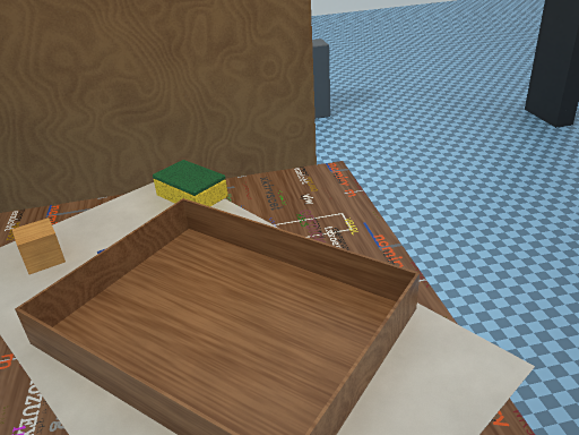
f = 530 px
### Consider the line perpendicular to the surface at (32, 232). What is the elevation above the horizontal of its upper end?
about 90 deg

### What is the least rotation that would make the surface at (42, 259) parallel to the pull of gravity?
about 0 deg

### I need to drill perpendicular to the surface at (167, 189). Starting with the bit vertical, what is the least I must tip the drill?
about 89 deg

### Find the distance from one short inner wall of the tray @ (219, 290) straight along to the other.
about 28.9 centimeters

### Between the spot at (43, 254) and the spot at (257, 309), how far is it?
about 25.8 centimeters

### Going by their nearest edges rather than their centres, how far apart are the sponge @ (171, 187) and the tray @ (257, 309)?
about 3.3 centimeters

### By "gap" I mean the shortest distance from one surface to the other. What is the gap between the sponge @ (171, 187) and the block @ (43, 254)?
about 14.5 centimeters

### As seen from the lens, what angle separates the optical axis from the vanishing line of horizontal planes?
about 32 deg

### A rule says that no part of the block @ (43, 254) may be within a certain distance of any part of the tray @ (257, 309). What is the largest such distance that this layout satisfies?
about 8.1 centimeters

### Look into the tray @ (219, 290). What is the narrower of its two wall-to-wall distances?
about 21.6 centimeters

